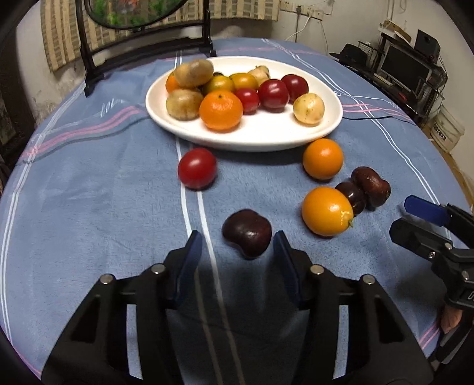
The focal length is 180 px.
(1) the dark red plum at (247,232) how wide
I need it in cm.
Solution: 3 cm.
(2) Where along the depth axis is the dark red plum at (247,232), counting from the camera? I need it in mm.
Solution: 106 mm.
